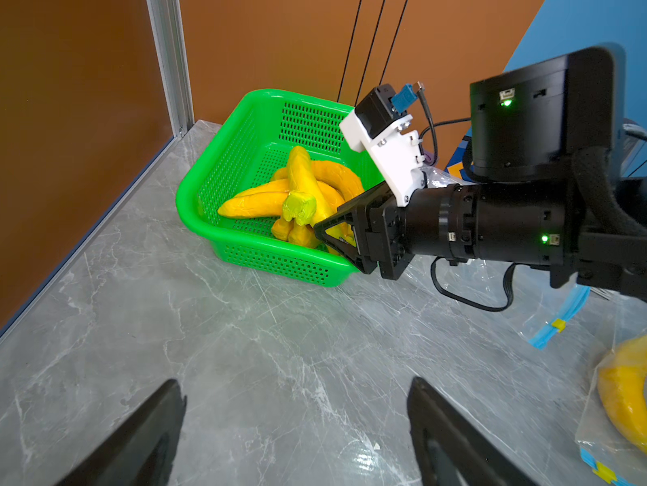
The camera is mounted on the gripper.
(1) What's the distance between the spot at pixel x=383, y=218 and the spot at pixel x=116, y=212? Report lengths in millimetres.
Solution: 399 mm
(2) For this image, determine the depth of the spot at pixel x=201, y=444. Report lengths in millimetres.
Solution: 245 mm
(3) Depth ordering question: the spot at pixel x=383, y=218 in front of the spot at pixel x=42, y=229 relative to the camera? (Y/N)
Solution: Y
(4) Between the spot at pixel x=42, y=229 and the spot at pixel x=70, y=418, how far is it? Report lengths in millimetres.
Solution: 222 mm
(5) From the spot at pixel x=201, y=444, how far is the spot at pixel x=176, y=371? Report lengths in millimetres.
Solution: 71 mm
